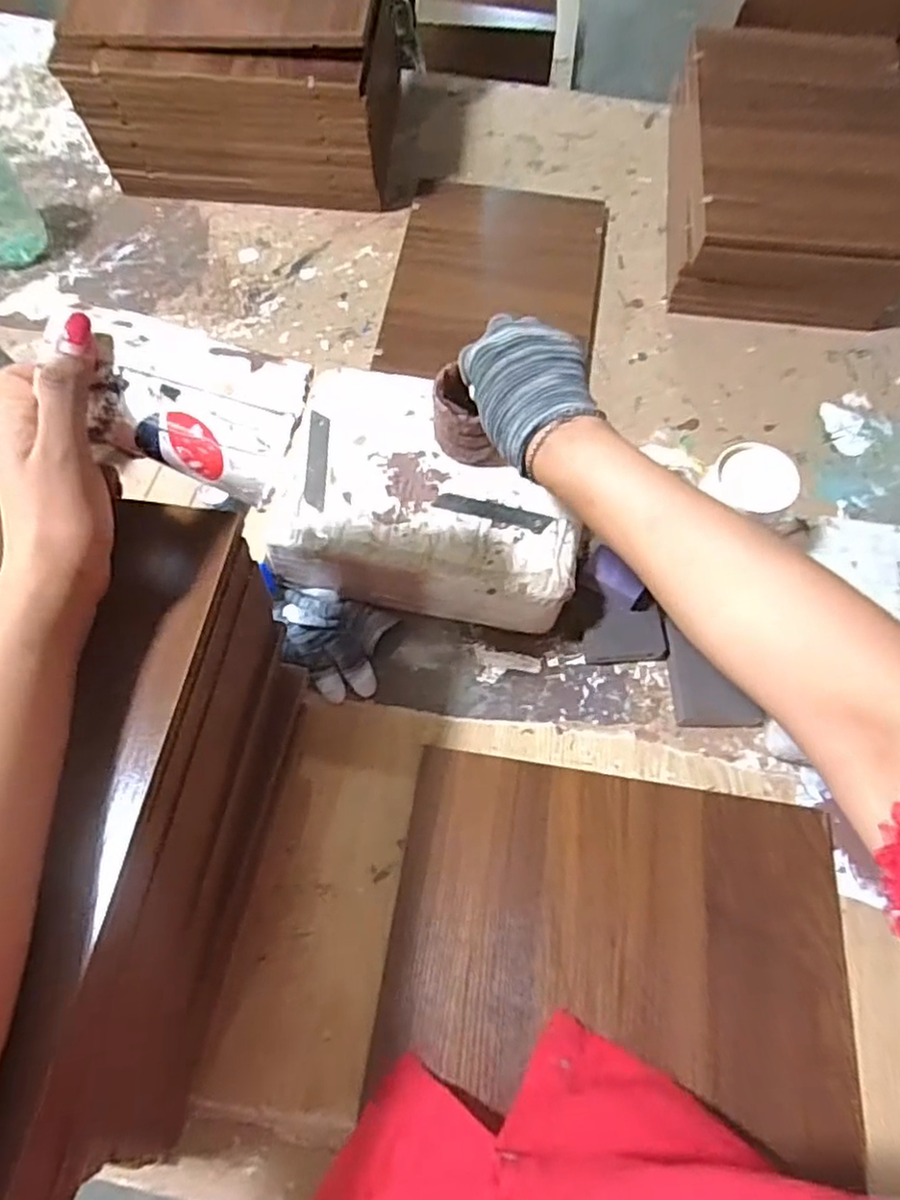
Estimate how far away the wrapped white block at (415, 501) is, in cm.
63.3
